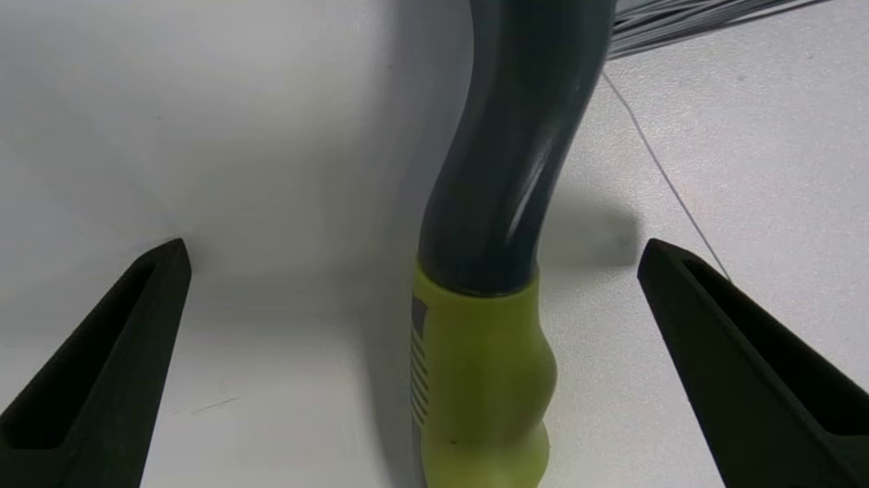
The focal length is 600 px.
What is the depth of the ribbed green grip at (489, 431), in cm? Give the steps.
Real size ≈ 2.7 cm
Endpoints: (418, 431), (546, 431)
Apparent size = 546 − 418 = 128 px
Distance = focal length × real size / apparent size = 600 × 2.7 / 128 = 12.7 cm
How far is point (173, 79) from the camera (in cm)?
11.2
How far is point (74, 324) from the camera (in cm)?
13.3
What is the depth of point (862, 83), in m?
0.118
